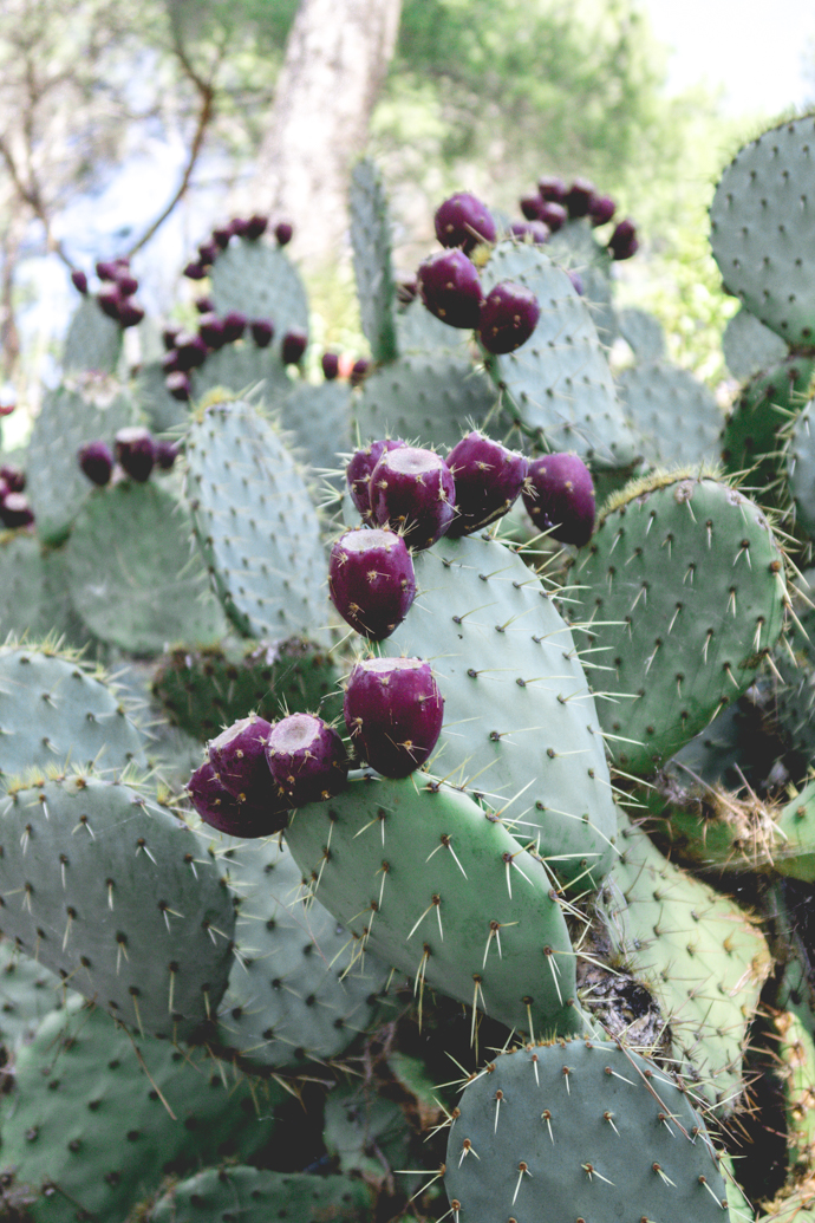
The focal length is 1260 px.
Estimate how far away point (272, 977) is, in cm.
93.1
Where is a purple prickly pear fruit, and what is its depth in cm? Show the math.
Location: (393, 713)
Edges: (388, 658), (399, 775)
Size in pixels = sqrt((399 - 388)^2 + (775 - 658)^2) = 118 px
True size ≈ 6.1 cm
Distance = focal length * true size / size in pixels = 1260 * 6.1 / 118 = 65.1 cm
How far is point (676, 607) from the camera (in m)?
0.938
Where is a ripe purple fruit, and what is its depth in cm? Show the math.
Location: (371, 581)
Edges: (364, 527), (380, 639)
Size in pixels = sqrt((380 - 364)^2 + (639 - 527)^2) = 113 px
True size ≈ 6.1 cm
Distance = focal length * true size / size in pixels = 1260 * 6.1 / 113 = 68.0 cm
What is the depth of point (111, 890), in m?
0.800
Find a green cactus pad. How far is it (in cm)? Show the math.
Location: (512, 702)
Edges: (444, 540), (595, 883)
Size in pixels = sqrt((595 - 444)^2 + (883 - 540)^2) = 375 px
True size ≈ 22.6 cm
Distance = focal length * true size / size in pixels = 1260 * 22.6 / 375 = 75.9 cm
